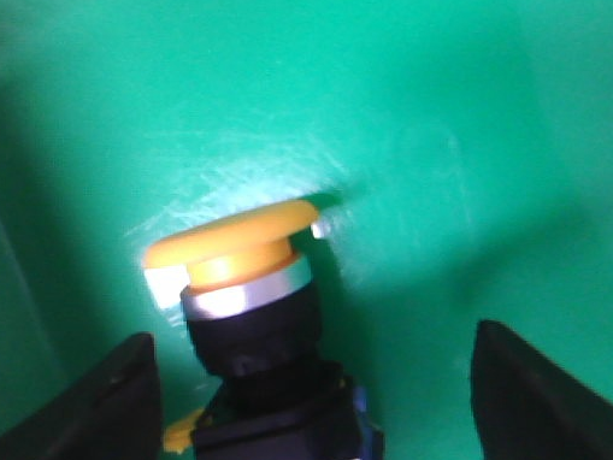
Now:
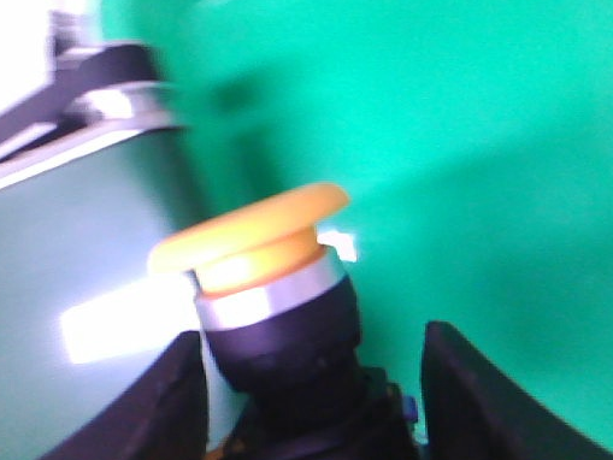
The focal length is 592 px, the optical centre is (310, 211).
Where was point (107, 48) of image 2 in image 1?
out of view
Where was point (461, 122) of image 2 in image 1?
[249, 55]
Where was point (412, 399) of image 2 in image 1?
on the gripper
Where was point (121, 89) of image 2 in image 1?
out of view
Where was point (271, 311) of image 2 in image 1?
moved
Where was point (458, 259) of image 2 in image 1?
hidden
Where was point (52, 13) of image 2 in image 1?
out of view
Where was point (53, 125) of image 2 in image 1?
out of view
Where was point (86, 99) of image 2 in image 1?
out of view
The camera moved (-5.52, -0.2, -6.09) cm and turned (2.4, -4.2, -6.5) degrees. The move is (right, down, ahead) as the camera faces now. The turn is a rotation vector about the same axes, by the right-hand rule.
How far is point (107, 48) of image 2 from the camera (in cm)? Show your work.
Match in image 1: out of view, so can't triangulate
Depth ≈ 16.4 cm
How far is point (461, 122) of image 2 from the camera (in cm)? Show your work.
Match in image 1: (249, 55)
Lens distortion: small
With the camera's turn undone = (249, 55) rotated by (-2.4, 4.2, 6.5) degrees = (309, 78)
Disparity in x = 309 - 461 = -152 px
Pixels from centre = 309 - 310 = -1 px
Depth = (focal length · move right - pixels from centre · move ahead) / disparity = (592 · (-5.52) - (-1) · (-6.09)) / (-152) = (-3267.84 - 6.09) / (-152) = -3273.93 / (-152) = 21.5 cm
